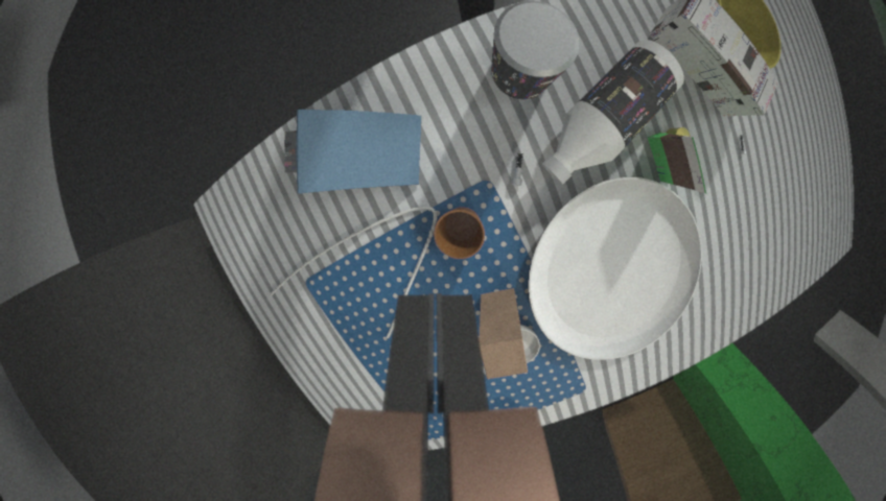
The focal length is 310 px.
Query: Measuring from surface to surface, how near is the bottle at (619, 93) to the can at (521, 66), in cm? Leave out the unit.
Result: 3.2
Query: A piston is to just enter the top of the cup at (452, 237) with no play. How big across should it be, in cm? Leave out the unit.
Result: 4.9
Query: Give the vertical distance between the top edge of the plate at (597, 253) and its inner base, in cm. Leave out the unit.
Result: 1.8
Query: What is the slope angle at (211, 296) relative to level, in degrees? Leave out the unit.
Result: 90
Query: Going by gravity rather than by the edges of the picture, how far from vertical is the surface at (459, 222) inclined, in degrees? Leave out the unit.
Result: 90
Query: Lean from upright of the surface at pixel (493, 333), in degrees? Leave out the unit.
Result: 0
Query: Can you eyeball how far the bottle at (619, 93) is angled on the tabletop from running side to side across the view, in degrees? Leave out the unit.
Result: 48
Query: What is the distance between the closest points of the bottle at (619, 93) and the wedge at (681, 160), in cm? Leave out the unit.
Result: 2.4
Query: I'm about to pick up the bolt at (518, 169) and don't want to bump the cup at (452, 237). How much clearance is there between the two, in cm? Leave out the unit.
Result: 5.2
